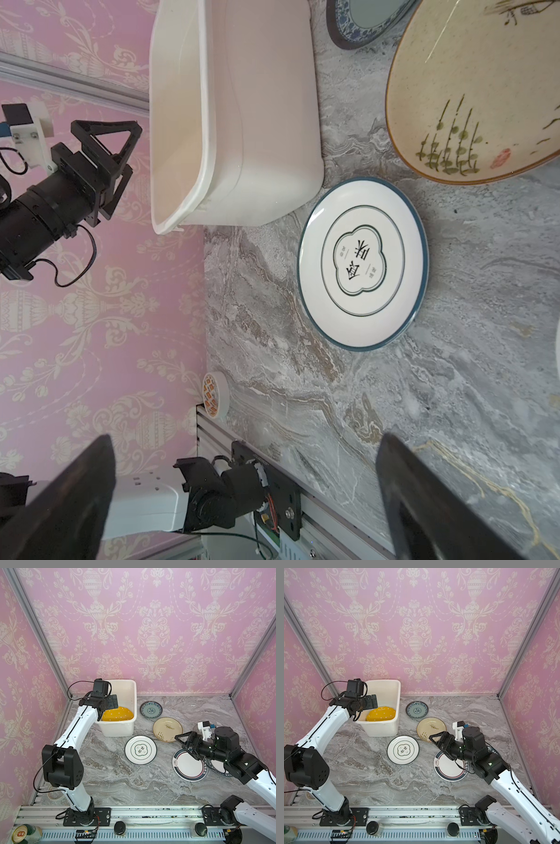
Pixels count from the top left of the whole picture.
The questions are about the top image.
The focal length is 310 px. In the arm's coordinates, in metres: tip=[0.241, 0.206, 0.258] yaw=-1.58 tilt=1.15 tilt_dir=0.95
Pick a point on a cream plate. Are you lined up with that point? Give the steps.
Cream plate: pixel (519, 87)
Spot straight below the gripper: (556, 376)
Gap right in the image ≈ -0.009 m
Gap up in the image ≈ 0.194 m
Image right, in the arm's axes = (cos(yaw), sin(yaw)) = (cos(-1.58), sin(-1.58)) = (-0.009, -1.000)
Image up, in the arm's axes = (-sin(yaw), cos(yaw)) = (1.000, -0.009)
Move = gap right × image right + gap up × image up = -0.009 × (-0.009, -1.000) + 0.194 × (1.000, -0.009) = (0.194, 0.007) m
New position = tip + move = (0.241, 0.206) + (0.194, 0.007) = (0.435, 0.213) m
Distance to move = √(0.194² + 0.007²) = 0.194 m
Lined up (within 0.02 m)? 0.194 ≥ 0.02, so no
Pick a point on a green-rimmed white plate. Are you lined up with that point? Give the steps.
Green-rimmed white plate: pixel (363, 262)
Spot straight below the gripper: (556, 376)
Gap right in the image ≈ -0.159 m
Gap up in the image ≈ 0.090 m
Image right, in the arm's axes = (cos(yaw), sin(yaw)) = (cos(-1.58), sin(-1.58)) = (-0.009, -1.000)
Image up, in the arm's axes = (-sin(yaw), cos(yaw)) = (1.000, -0.009)
Move = gap right × image right + gap up × image up = -0.159 × (-0.009, -1.000) + 0.090 × (1.000, -0.009) = (0.091, 0.158) m
New position = tip + move = (0.241, 0.206) + (0.091, 0.158) = (0.332, 0.364) m
Distance to move = √(0.091² + 0.158²) = 0.182 m
Lined up (within 0.02 m)? 0.182 ≥ 0.02, so no
